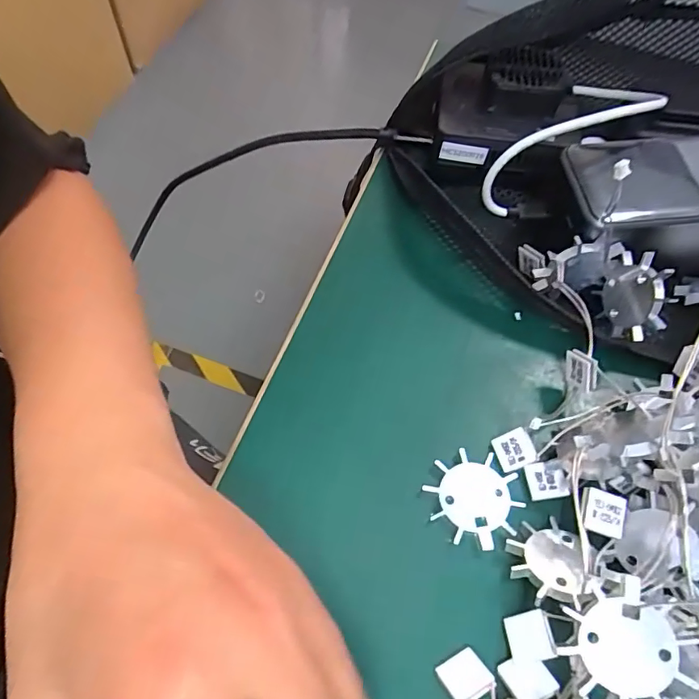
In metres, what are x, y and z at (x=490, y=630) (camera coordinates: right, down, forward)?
(0.053, 0.106, 0.196)

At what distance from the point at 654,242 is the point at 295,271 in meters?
0.303

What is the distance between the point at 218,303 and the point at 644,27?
40.6 cm

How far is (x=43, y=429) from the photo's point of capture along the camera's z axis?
0.606 ft

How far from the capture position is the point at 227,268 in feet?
1.618

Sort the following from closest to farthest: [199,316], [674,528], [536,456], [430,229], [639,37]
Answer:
[674,528] < [536,456] < [430,229] < [639,37] < [199,316]

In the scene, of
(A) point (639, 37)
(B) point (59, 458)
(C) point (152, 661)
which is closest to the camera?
(C) point (152, 661)

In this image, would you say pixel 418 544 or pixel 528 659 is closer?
pixel 528 659

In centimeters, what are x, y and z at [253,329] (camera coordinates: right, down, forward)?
(-10.1, -2.1, 54.5)

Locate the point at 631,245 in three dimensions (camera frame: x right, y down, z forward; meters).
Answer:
(0.132, -0.048, 0.248)

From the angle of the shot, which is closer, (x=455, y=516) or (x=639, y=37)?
(x=455, y=516)

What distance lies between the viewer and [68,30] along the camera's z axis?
4.344ft

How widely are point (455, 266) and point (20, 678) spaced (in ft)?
0.811

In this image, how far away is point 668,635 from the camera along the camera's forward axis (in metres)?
0.166

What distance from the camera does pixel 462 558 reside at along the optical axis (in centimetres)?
21.1

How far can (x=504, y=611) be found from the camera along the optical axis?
19.9 centimetres

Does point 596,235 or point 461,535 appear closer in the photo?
point 461,535

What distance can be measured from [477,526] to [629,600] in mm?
59

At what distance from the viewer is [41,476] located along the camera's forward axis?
173 mm

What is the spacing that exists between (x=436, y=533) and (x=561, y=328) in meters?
0.118

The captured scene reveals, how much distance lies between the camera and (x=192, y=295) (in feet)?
1.726

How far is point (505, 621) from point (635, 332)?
143 millimetres

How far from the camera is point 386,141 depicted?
0.317m
